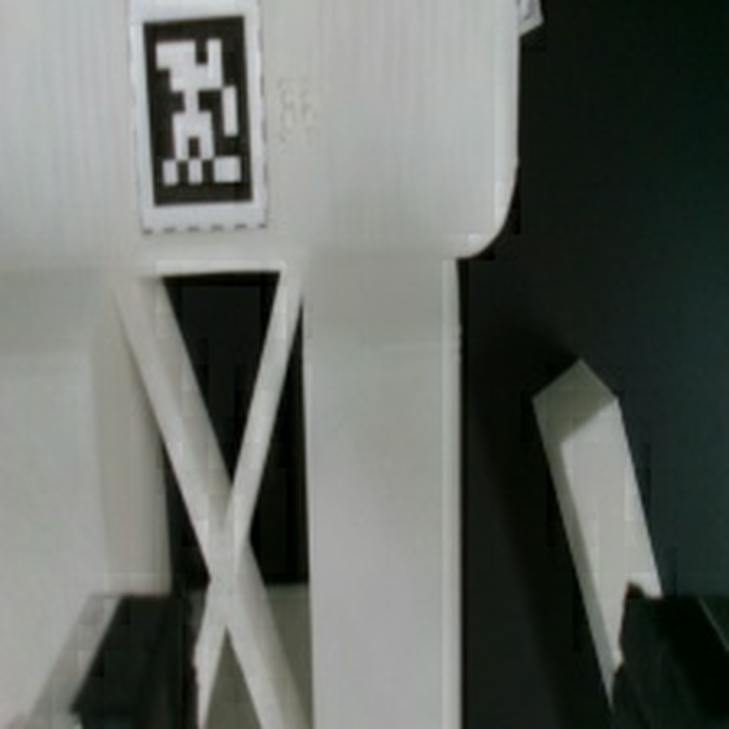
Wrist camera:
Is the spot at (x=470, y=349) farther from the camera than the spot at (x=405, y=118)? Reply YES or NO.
YES
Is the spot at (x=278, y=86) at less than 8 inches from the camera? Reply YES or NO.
YES
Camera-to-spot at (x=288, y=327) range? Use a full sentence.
In camera coordinates, the spot at (x=288, y=327) has a depth of 4.2 inches.
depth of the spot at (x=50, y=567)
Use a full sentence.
The spot at (x=50, y=567) is at a depth of 4.2 inches.
